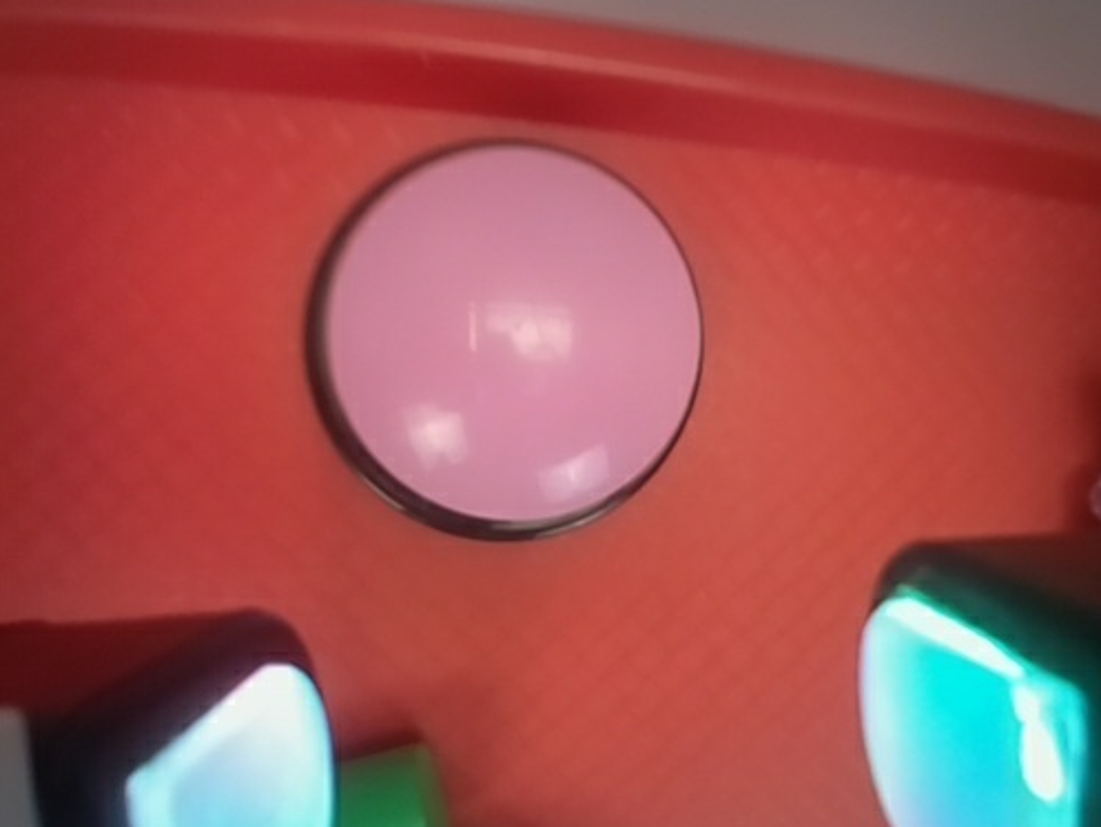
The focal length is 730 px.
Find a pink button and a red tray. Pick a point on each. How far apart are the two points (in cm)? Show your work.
Pink button: at (506, 318), depth ≈ 13.5 cm
Red tray: at (935, 264), depth ≈ 19.0 cm
Difference across the image ≈ 10.7 cm
Depth difference = 19.0 − 13.5 = 5.5 cm
Straight-line distance = √(difference across the image² + depth difference²) = √(10.7² + 5.5²) = 12.0 cm
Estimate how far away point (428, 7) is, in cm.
15.0
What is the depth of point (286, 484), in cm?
16.3
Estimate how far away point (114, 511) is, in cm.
15.6
